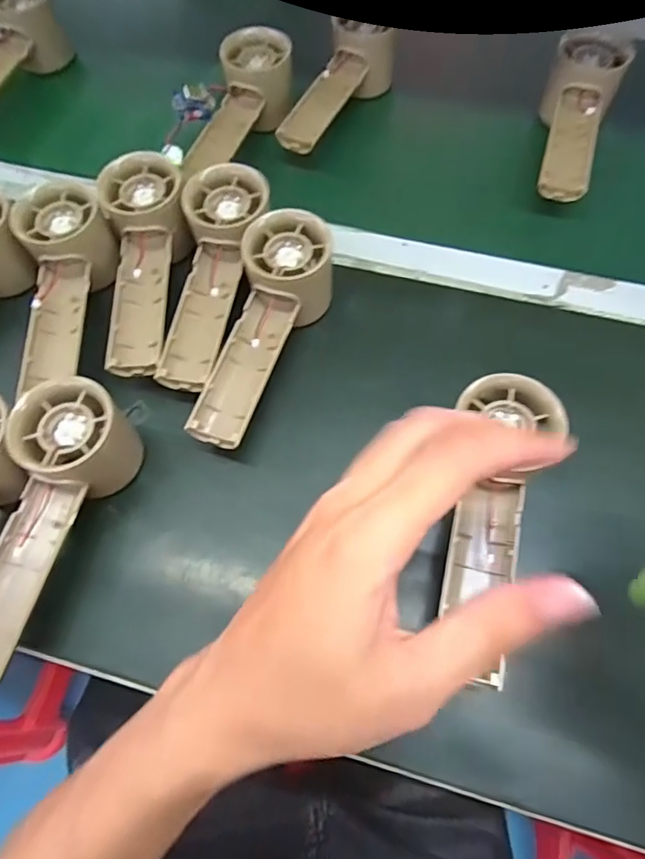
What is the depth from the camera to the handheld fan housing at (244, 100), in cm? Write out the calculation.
Edge pixels: (285, 34), (185, 180)
Physical size parallel to the image plane ≈ 14.3 cm
Apparent size = √((285 - 185)² + (180 - 34)²) = 177 px
Focal length ≈ 520 px
Distance = focal length × physical size / apparent size = 520 × 14.3 / 177 = 42.0 cm
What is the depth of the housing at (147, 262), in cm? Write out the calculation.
Edge pixels: (142, 151), (151, 375)
Physical size parallel to the image plane ≈ 14.8 cm
Apparent size = √((151 - 142)² + (375 - 151)²) = 224 px
Distance = focal length × physical size / apparent size = 520 × 14.8 / 224 = 34.4 cm
